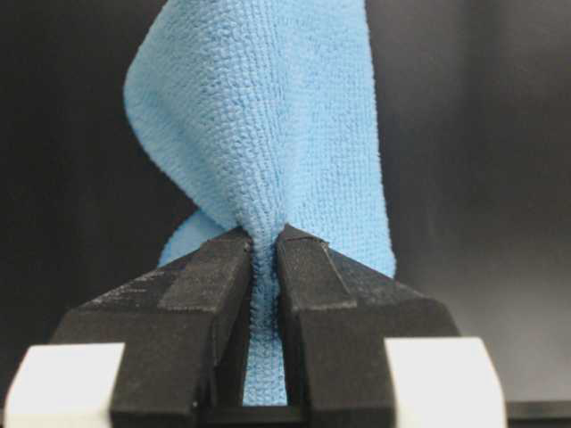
distance camera to pixel [569, 177]:
25.6 centimeters
depth of pixel [391, 178]:
26.2 centimeters
camera-to-pixel [480, 244] distance:
26.5 centimeters
depth reading for pixel [90, 210]:
24.9 centimeters
